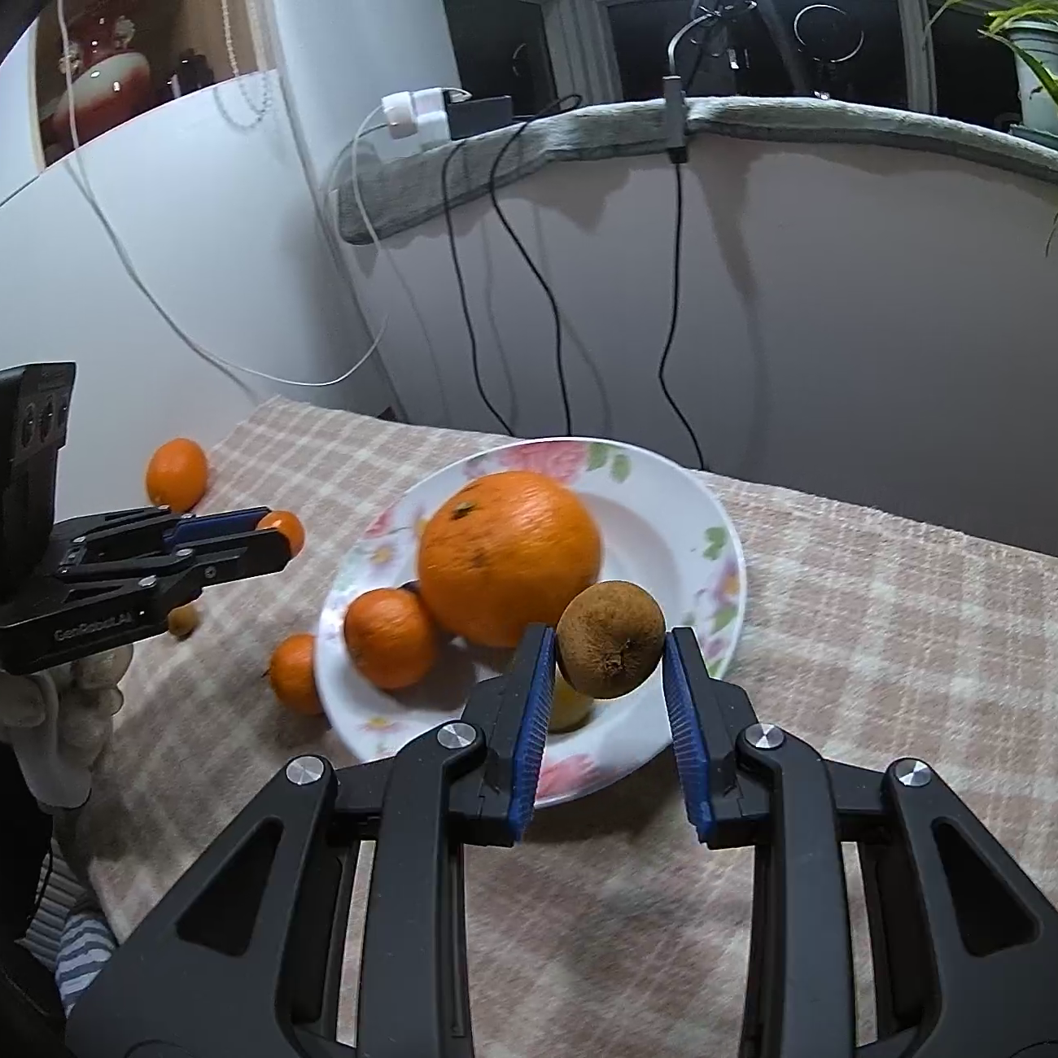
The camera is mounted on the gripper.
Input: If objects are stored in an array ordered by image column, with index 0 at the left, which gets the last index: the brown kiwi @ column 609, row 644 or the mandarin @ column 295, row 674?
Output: the brown kiwi
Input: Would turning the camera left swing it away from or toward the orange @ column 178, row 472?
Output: toward
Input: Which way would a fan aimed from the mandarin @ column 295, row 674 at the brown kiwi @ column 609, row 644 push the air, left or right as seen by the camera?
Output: right
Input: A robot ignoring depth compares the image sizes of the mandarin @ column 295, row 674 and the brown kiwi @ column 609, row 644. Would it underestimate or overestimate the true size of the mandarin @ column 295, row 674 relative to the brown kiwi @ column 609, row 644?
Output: underestimate
